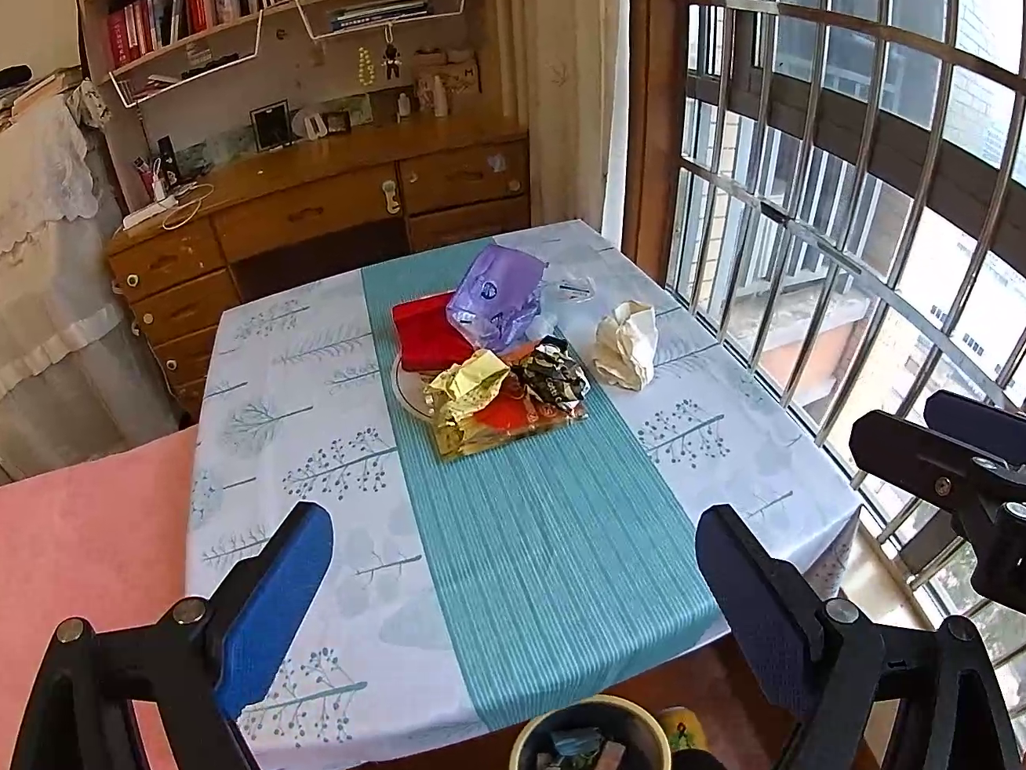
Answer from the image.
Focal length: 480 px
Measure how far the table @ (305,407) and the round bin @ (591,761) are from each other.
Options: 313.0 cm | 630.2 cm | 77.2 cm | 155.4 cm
77.2 cm
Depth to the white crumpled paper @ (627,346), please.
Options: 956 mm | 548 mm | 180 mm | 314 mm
548 mm
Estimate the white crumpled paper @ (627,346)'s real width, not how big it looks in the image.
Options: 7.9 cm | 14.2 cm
7.9 cm
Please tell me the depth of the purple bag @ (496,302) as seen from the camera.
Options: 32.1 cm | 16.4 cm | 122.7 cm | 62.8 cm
62.8 cm
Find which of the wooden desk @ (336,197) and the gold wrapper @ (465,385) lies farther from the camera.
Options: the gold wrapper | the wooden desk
the wooden desk
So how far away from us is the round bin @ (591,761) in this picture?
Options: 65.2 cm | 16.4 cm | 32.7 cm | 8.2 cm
65.2 cm
